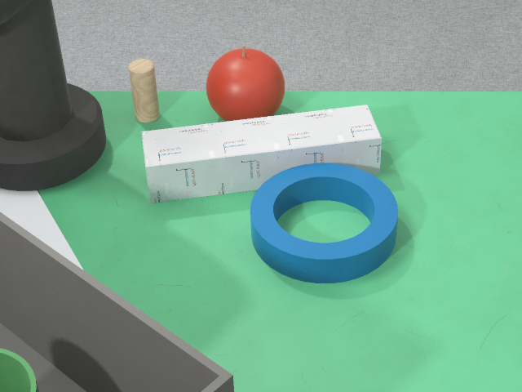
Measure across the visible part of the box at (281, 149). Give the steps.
Physical span ≈ 18.7 cm
Edges: (145, 167), (381, 137)
Span in pixels = √((381 − 145)² + (167 − 137)²) = 238 px
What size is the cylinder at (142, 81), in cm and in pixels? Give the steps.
Physical span ≈ 5.6 cm
Edges: (140, 59), (148, 122)
Span in pixels = √((148 − 140)² + (122 − 59)²) = 64 px
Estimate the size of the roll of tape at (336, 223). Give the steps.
Physical span ≈ 10.7 cm
Edges: (250, 223), (396, 223)
Span in pixels = 396 − 250 = 146 px
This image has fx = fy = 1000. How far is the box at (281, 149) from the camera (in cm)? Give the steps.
Depth = focal length × physical span ÷ span in pixels = 1000 × 18.7 ÷ 238 = 78.6 cm
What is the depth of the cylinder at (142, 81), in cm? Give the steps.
Depth = focal length × physical span ÷ span in pixels = 1000 × 5.6 ÷ 64 = 87.5 cm
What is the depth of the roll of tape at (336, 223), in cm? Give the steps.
Depth = focal length × physical span ÷ span in pixels = 1000 × 10.7 ÷ 146 = 73.3 cm
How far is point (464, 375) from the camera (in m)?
0.650
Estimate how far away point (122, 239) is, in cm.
76.2
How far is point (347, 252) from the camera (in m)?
0.708
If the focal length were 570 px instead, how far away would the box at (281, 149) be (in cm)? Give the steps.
Depth = focal length × physical span ÷ span in pixels = 570 × 18.7 ÷ 238 = 44.8 cm
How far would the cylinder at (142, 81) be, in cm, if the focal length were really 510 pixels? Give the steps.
Depth = focal length × physical span ÷ span in pixels = 510 × 5.6 ÷ 64 = 44.6 cm
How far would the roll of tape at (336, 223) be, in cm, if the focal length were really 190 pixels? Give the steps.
Depth = focal length × physical span ÷ span in pixels = 190 × 10.7 ÷ 146 = 13.9 cm
